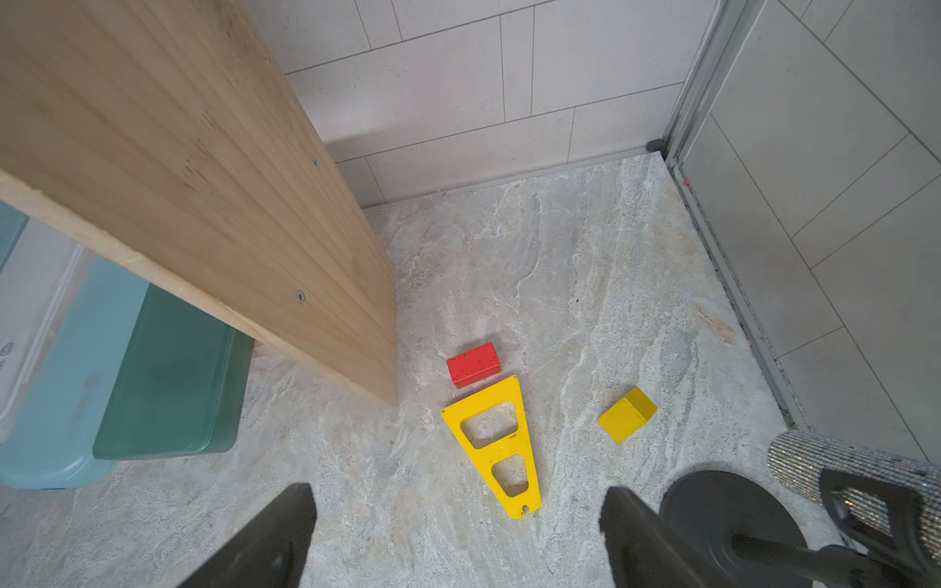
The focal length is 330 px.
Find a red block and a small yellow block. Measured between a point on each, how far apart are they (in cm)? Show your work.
Red block: pixel (472, 365), depth ≈ 38.4 cm
Small yellow block: pixel (627, 414), depth ≈ 34.0 cm
Gap across the image ≈ 16.3 cm
Depth gap = 38.4 − 34.0 = 4.4 cm
Straight-line distance = √(gap across the image² + depth gap²) = √(16.3² + 4.4²) = 16.9 cm
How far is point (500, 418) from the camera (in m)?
0.383
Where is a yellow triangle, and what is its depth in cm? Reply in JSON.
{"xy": [524, 447], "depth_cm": 35.2}
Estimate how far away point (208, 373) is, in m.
0.192
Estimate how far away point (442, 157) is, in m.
0.508
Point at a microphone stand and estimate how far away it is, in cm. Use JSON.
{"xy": [728, 520], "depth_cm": 29.6}
